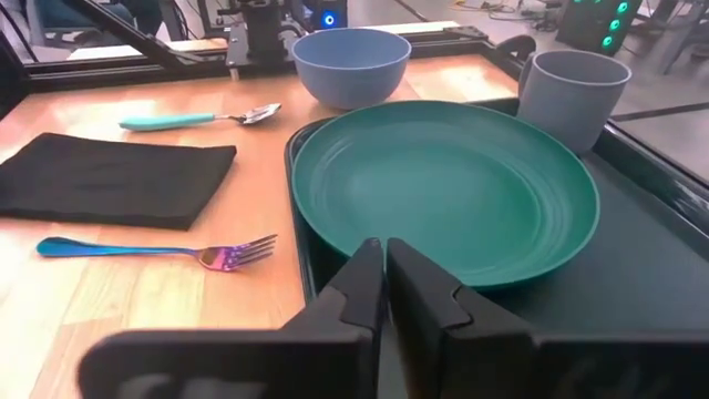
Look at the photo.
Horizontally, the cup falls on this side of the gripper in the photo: right
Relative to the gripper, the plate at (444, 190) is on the right.
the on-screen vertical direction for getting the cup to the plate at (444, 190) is down
